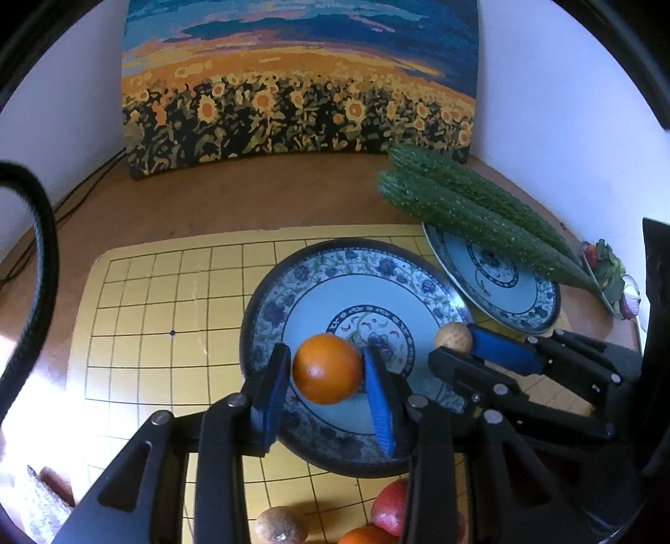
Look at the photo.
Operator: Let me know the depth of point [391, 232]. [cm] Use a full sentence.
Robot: The depth of point [391, 232] is 21.3 cm.
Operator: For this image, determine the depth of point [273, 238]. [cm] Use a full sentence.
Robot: Along the camera's viewing axis, point [273, 238] is 19.0 cm out.
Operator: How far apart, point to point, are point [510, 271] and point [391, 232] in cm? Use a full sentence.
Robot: The estimated distance from point [391, 232] to point [510, 271] is 13.0 cm.
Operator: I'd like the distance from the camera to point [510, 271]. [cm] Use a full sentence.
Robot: Relative to the camera, point [510, 271] sits at a depth of 20.5 cm.
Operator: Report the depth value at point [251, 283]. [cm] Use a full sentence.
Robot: Seen from the camera, point [251, 283] lies at a depth of 16.6 cm.
